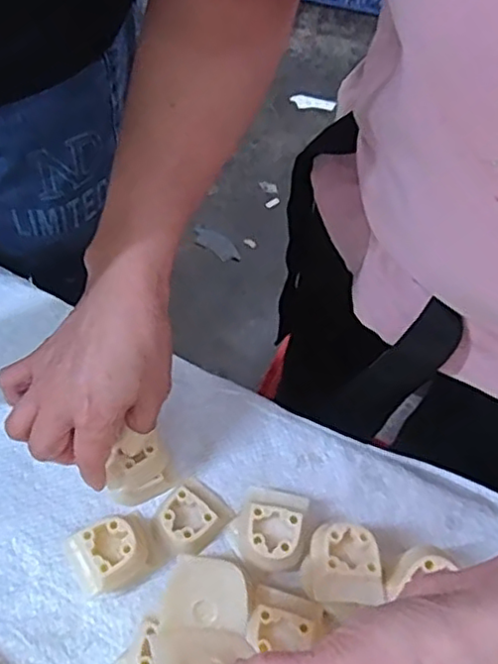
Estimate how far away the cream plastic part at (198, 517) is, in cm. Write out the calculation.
Opposite edges: (164, 545), (216, 494)
Real size ≈ 4.6 cm
Size in the image = sqrt((216 - 164)^2 + (545 - 494)^2) = 73 px
Focal length ≈ 630 px
Depth = focal length * real size / size in the image = 630 * 4.6 / 73 = 39.7 cm
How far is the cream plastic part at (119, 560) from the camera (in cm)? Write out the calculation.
Opposite edges: (74, 570), (151, 536)
Real size ≈ 5.1 cm
Size in the image = sqrt((151 - 74)^2 + (570 - 536)^2) = 84 px
Depth = focal length * real size / size in the image = 630 * 5.1 / 84 = 38.2 cm
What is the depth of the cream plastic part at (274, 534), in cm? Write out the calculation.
Opposite edges: (269, 489), (269, 571)
Real size ≈ 5.1 cm
Size in the image = 571 - 489 = 82 px
Depth = focal length * real size / size in the image = 630 * 5.1 / 82 = 39.2 cm
